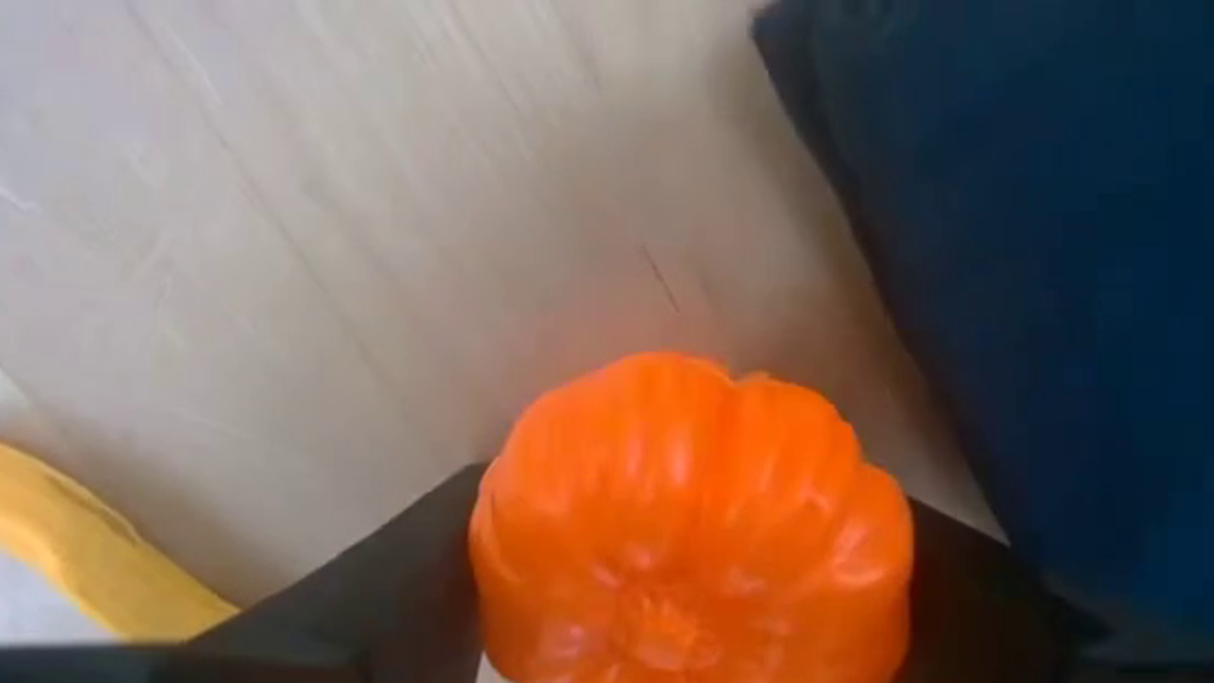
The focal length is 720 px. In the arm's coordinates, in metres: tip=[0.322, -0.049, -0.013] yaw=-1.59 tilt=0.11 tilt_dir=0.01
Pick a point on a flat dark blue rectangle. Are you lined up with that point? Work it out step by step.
Flat dark blue rectangle: pixel (1092, 286)
Going straight down, the gripper lands at: (673, 513)
Error right in the image ≈ 0.045 m
Error up in the image ≈ 0.037 m
Image right, in the arm's axes = (cos(yaw), sin(yaw)) = (cos(-1.59), sin(-1.59)) = (-0.019, -1.000)
Image up, in the arm's axes = (-sin(yaw), cos(yaw)) = (1.000, -0.019)
Move = error right * image right + error up * image up = 0.045 * (-0.019, -1.000) + 0.037 * (1.000, -0.019) = (0.036, -0.046) m
Goal = tip + move = (0.322, -0.049) + (0.036, -0.046) = (0.358, -0.095) m
Distance to move = sqrt(0.036^2 + (-0.046)^2) = 0.058 m
Lined up (within 0.02 m)? 0.058 >= 0.02, so no
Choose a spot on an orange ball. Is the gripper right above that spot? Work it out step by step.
Orange ball: pixel (688, 558)
Going straight down, the gripper lands at: (673, 513)
Error right in the image ≈ -0.002 m
Error up in the image ≈ 0.011 m (as if seen from straight overhead; perspective puts the point's pixel below the landing spot)
Image right, in the arm's axes = (cos(yaw), sin(yaw)) = (cos(-1.59), sin(-1.59)) = (-0.019, -1.000)
Image up, in the arm's axes = (-sin(yaw), cos(yaw)) = (1.000, -0.019)
Move = error right * image right + error up * image up = -0.002 * (-0.019, -1.000) + 0.011 * (1.000, -0.019) = (0.011, 0.002) m
Goal = tip + move = (0.322, -0.049) + (0.011, 0.002) = (0.333, -0.047) m
Distance to move = sqrt(0.011^2 + 0.002^2) = 0.011 m
Lined up (within 0.02 m)? 0.011 < 0.02, so yes
